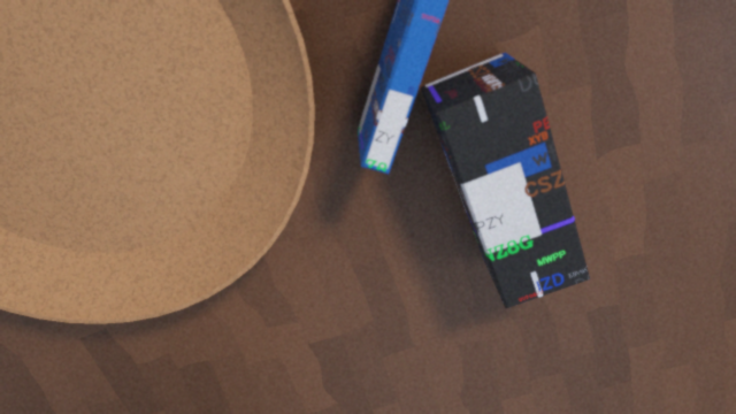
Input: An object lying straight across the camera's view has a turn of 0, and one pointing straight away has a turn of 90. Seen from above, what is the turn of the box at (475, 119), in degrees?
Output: 68°.
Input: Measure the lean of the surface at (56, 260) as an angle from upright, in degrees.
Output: 56°.
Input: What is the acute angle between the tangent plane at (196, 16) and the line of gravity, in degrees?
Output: 90°.
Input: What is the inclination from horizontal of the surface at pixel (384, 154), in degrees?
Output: 1°.
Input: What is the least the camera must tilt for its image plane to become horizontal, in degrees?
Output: 26°.
